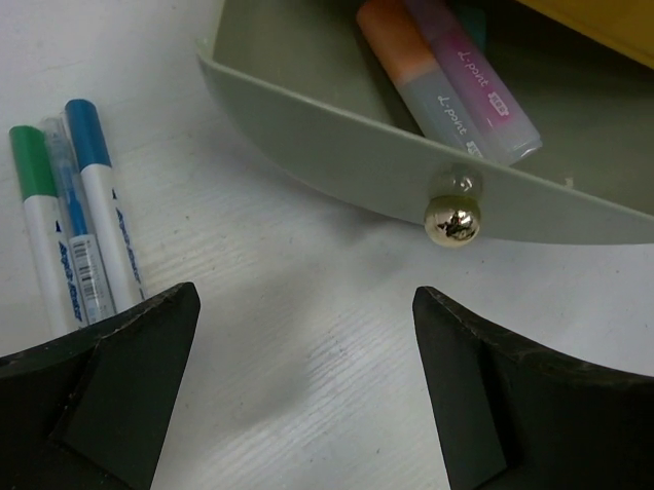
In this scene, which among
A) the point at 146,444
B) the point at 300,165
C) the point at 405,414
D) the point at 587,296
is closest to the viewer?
the point at 146,444

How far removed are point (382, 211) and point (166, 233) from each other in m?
0.102

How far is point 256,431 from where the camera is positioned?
0.186 metres

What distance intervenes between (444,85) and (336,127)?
9.6 cm

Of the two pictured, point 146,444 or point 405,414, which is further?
point 405,414

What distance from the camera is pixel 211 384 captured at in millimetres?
182

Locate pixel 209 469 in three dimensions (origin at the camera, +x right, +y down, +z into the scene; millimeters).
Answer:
(-52, 100, 176)

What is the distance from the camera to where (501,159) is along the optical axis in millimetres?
193

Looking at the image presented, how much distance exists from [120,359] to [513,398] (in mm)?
85

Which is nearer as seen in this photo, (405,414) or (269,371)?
(269,371)

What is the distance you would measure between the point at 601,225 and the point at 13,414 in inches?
7.94

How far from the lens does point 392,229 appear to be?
22.9cm

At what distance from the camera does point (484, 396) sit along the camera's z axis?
8.6 cm

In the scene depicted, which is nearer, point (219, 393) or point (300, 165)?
point (300, 165)

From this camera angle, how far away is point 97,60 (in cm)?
18.6

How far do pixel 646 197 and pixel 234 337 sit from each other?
0.201 m

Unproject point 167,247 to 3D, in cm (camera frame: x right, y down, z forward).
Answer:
(-7.4, 0.1, 18.4)

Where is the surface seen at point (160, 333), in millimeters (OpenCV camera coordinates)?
(-49, 26, 116)

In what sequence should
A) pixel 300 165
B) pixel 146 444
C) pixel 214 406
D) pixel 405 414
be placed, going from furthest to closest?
1. pixel 405 414
2. pixel 214 406
3. pixel 300 165
4. pixel 146 444

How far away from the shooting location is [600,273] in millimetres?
283

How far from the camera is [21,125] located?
170 mm

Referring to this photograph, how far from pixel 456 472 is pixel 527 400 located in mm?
48

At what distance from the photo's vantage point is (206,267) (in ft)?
0.621
